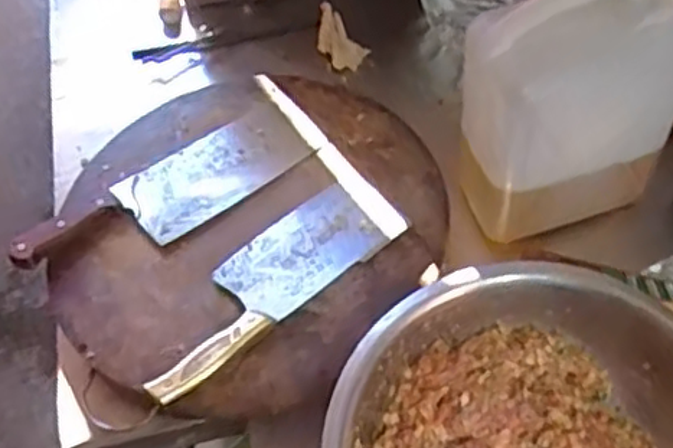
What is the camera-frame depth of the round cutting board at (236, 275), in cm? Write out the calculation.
Opposite edges: (382, 104), (119, 397)
Actual size across the line of sight ≈ 40.3 cm
Apparent size = sqrt((382 - 119)^2 + (397 - 104)^2) = 394 px
Focal length ≈ 810 px
Depth = focal length * actual size / apparent size = 810 * 40.3 / 394 = 82.9 cm
